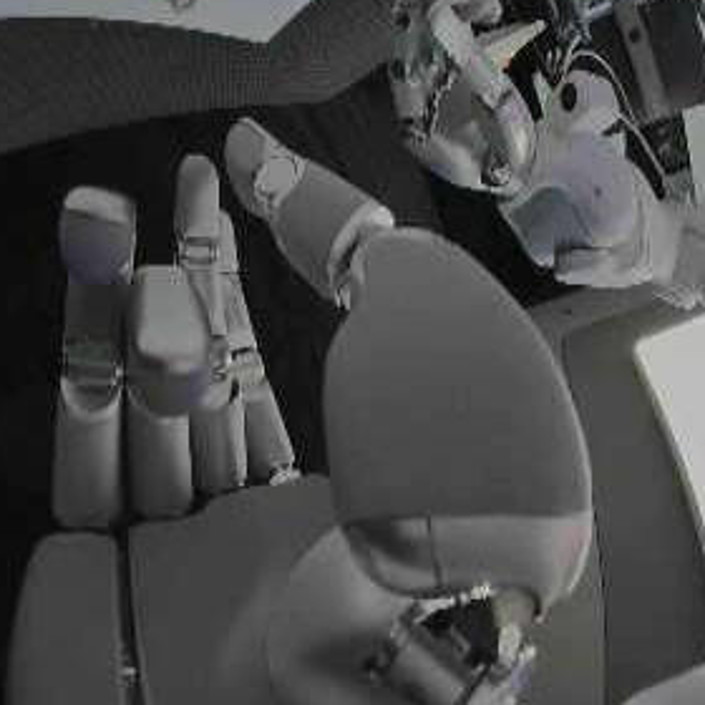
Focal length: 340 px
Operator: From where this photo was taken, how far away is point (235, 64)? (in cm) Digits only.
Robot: 29.1
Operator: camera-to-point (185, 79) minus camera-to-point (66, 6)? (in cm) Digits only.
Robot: 16.4
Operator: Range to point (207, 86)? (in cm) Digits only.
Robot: 30.0
